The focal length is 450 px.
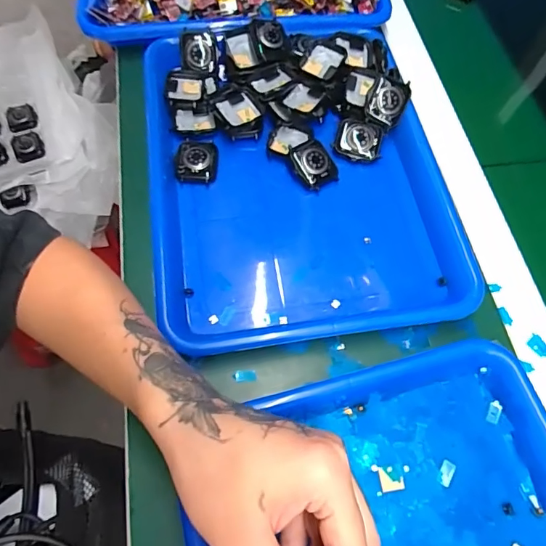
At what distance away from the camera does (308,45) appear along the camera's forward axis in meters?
0.441

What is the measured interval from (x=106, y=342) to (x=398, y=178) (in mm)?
286

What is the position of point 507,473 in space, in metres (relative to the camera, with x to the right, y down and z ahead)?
(0.161, 0.138, 0.308)

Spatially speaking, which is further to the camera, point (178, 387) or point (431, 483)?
point (431, 483)

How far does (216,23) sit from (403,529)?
18.58 inches

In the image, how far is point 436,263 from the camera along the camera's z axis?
375 mm

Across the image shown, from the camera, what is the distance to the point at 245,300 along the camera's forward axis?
14.08 inches

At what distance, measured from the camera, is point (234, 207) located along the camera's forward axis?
39.4 centimetres

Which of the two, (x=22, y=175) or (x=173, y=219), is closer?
(x=173, y=219)

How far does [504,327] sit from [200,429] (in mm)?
266

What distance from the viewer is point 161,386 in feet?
0.784

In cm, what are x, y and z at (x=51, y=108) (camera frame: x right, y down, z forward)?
(-31.1, -23.1, 62.9)

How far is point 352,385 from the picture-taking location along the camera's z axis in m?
0.310

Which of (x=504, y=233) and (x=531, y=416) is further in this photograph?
(x=504, y=233)

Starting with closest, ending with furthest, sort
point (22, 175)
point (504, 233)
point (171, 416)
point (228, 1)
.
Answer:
point (171, 416), point (504, 233), point (228, 1), point (22, 175)

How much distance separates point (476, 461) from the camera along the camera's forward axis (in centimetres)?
30.9

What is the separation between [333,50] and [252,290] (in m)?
0.254

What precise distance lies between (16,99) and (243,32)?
385 mm

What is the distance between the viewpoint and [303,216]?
0.394m

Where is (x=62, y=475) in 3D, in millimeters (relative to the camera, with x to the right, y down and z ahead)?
(-182, 175, 386)

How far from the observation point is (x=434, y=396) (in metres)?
0.327

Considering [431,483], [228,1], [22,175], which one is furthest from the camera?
[22,175]

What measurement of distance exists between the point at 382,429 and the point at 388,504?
0.047m
